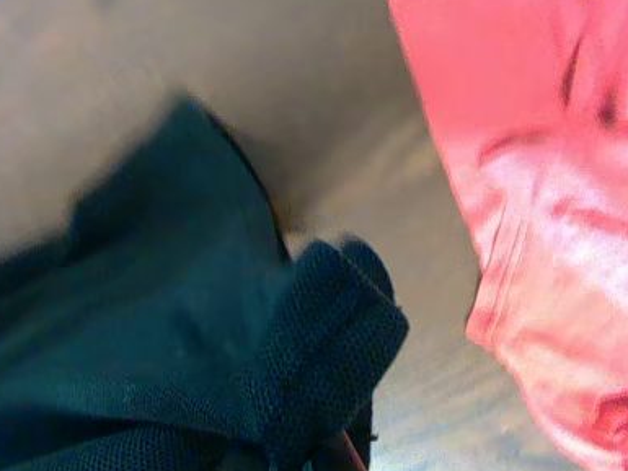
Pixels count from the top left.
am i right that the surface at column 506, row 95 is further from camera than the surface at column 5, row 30 no
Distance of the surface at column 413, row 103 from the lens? roughly 38.8 centimeters
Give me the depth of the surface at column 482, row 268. roughly 35.8 centimeters
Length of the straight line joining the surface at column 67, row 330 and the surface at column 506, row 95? roughly 35.1 centimeters
